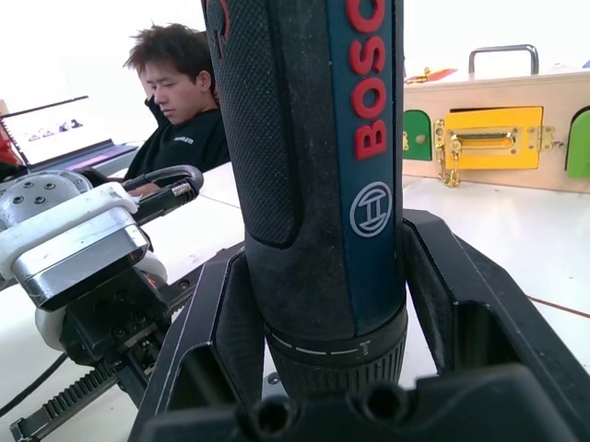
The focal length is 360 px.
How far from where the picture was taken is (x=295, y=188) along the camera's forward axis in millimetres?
64

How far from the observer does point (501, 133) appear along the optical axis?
379 millimetres

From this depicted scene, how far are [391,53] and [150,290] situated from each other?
0.149m

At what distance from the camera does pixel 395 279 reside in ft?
0.259

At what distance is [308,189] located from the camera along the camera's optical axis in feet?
0.208

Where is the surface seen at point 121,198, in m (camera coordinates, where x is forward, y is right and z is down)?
(0.138, -0.068, -0.008)

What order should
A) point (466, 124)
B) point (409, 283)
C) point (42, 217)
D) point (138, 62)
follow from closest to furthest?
point (409, 283) → point (42, 217) → point (466, 124) → point (138, 62)

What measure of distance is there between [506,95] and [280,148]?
0.391 metres

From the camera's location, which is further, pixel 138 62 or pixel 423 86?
pixel 138 62

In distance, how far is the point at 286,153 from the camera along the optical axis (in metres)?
0.062

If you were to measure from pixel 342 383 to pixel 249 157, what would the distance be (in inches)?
2.21

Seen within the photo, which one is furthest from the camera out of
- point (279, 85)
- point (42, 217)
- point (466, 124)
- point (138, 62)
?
point (138, 62)

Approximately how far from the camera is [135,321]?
0.158 metres

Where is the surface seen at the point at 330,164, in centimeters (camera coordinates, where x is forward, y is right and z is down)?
(6.2, 0.6, -0.9)

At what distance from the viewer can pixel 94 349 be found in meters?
0.149

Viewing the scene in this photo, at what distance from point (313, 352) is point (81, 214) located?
0.334 ft

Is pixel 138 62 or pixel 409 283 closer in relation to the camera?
pixel 409 283

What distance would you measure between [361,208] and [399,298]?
0.028 metres

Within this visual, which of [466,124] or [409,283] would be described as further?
[466,124]

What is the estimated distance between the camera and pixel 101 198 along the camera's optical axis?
0.446 ft

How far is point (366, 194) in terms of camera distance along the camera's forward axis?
0.219 ft

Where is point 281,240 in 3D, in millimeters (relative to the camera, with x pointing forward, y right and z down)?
(69, -3, 4)
